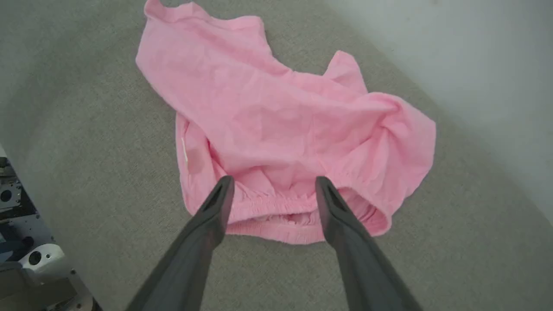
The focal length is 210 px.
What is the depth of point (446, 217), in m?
0.26
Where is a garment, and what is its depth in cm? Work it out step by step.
Pixel: (281, 126)
Endpoints: (175, 110), (430, 166)
Size in pixels = sqrt((430 - 175)^2 + (166 - 110)^2) = 261 px
True size ≈ 29.1 cm
Depth = focal length * true size / size in pixels = 210 * 29.1 / 261 = 23.4 cm
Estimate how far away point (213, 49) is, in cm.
25.8
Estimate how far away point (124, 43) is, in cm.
26.8
